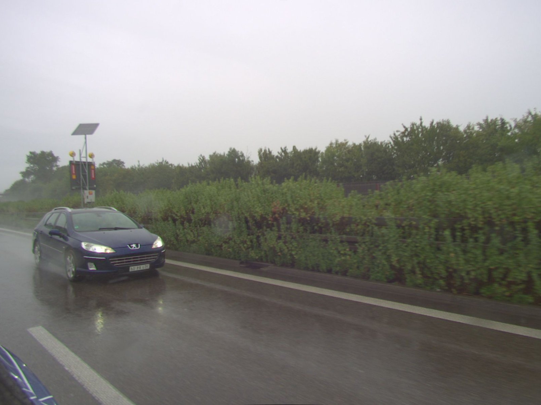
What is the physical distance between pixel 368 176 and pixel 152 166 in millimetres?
50156

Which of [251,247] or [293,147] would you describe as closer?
[251,247]

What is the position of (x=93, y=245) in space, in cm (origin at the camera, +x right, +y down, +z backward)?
(-432, 102, -844)

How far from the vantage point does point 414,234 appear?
260 inches

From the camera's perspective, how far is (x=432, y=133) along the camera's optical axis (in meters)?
27.7

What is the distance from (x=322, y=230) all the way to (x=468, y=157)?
76.9 feet

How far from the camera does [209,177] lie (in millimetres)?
48375

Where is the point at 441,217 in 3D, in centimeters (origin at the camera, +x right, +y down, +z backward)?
(310, 26, -597)

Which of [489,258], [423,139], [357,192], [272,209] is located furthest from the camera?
[423,139]

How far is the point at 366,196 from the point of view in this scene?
7182 mm

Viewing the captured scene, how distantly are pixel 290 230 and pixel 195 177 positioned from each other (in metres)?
45.6

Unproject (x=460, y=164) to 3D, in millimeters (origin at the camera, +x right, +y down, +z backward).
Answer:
(14862, -2895, -25767)

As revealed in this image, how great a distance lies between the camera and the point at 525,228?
16.4 feet

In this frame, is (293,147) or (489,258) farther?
(293,147)

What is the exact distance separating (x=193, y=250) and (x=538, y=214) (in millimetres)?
8268

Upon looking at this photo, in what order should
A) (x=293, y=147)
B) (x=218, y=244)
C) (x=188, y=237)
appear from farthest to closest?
(x=293, y=147), (x=188, y=237), (x=218, y=244)

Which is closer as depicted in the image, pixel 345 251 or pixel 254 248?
pixel 345 251

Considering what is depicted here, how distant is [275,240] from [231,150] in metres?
35.8

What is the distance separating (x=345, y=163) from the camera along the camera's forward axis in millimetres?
32132

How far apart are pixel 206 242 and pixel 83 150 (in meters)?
15.2

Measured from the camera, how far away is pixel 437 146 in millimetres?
30960

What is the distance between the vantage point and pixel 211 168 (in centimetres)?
4852

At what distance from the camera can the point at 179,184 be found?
54359 mm
